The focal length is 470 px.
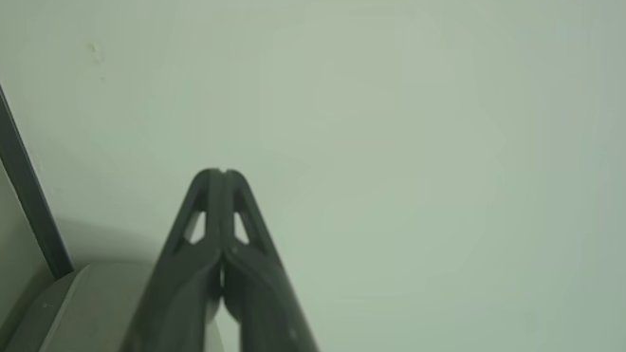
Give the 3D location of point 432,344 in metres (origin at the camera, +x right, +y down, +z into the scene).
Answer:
(0.200, 0.288, 0.839)

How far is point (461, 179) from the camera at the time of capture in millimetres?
675

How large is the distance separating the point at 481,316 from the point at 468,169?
0.914ft

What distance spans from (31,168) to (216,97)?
12.65 inches

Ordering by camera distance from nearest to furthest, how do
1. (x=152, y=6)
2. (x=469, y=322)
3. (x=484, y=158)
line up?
(x=152, y=6)
(x=484, y=158)
(x=469, y=322)

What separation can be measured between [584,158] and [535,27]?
194 mm

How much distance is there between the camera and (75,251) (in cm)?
74.2

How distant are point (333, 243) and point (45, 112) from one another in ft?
1.563

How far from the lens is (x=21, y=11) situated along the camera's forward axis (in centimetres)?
52.6

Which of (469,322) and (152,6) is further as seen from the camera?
(469,322)

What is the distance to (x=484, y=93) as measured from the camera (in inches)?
24.33

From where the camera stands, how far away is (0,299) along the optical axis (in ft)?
2.079

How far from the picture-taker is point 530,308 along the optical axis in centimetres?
78.9

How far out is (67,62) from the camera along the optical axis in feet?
1.869

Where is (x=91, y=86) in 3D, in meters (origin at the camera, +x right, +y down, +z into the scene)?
(-0.303, -0.125, 0.593)

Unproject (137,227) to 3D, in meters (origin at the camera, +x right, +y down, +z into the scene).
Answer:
(-0.287, 0.086, 0.726)

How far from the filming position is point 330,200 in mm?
699

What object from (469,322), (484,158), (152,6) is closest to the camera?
(152,6)

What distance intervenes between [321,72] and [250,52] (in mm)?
96

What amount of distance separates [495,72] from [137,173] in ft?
1.651

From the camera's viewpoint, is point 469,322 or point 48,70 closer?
point 48,70

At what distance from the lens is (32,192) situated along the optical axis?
675mm
